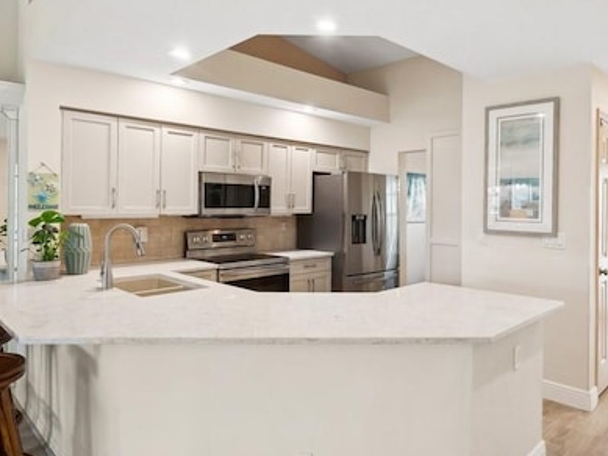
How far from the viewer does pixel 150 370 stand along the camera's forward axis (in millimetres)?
1976

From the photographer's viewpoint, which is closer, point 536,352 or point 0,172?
point 536,352

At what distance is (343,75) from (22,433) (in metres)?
5.02

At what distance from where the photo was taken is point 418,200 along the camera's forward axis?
5.71m

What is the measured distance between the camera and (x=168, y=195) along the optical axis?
13.8 ft

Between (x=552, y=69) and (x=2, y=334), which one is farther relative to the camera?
(x=552, y=69)

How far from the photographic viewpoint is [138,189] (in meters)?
4.02

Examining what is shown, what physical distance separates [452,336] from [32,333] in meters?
1.61

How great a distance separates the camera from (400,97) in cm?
556

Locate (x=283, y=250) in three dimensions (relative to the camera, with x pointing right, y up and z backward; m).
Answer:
(-0.21, -0.25, -5.44)

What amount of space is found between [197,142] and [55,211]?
1417 mm

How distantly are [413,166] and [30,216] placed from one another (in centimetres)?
398

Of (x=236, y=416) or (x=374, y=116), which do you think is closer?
(x=236, y=416)

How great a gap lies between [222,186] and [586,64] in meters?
3.23

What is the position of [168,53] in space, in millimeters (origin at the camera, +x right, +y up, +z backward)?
(-935, 1221, -3289)

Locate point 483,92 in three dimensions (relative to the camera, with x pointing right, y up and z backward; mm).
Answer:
(1522, 1141, -3749)

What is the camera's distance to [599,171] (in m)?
3.29

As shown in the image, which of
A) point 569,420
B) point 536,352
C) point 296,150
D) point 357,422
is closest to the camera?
point 357,422

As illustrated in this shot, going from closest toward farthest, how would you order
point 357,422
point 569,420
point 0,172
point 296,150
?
1. point 357,422
2. point 569,420
3. point 0,172
4. point 296,150

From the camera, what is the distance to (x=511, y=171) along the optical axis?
3.58m

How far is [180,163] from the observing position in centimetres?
427

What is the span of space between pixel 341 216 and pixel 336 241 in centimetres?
28

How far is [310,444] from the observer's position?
1.94 meters
